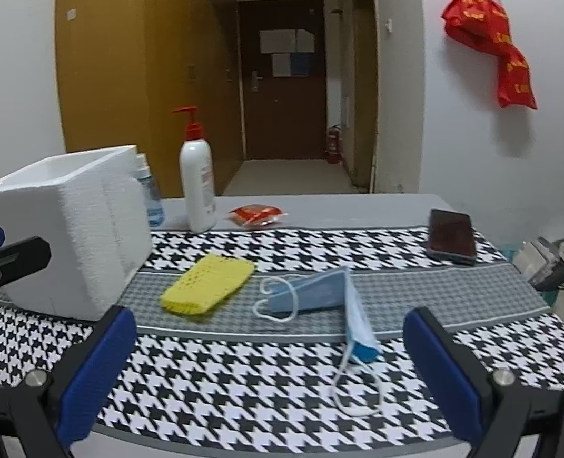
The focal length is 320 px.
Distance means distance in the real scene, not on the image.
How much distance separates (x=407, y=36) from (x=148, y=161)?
144.2 centimetres

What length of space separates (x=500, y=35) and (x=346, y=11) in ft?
7.265

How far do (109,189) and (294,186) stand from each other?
9.198 ft

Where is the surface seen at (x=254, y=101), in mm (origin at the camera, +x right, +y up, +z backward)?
(-328, 1564, -3738)

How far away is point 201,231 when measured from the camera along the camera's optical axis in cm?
51.0

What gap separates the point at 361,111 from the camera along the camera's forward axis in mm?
2688

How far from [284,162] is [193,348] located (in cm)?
371.9

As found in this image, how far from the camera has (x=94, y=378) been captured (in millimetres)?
74

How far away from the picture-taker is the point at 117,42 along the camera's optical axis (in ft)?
4.062

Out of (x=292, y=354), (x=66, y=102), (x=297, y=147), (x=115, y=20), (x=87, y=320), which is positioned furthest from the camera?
(x=297, y=147)

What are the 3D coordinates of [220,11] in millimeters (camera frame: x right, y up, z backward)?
(-572, 2096, -2560)

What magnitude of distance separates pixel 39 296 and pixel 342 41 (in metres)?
3.616

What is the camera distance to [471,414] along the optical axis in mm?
62

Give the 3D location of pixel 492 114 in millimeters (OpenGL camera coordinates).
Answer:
(990, 518, -1201)

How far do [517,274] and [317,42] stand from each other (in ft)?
12.442

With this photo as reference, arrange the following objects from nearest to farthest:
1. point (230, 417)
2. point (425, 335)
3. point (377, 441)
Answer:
point (425, 335), point (377, 441), point (230, 417)

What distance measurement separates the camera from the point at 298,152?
399.4cm

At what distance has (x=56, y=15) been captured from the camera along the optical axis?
1.139 metres

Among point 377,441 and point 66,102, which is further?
point 66,102

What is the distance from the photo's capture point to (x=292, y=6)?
125.75 inches

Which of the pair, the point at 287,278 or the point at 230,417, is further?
the point at 287,278

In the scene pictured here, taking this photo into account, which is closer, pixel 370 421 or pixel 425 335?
pixel 425 335

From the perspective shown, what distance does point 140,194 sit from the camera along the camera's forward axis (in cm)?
41.2
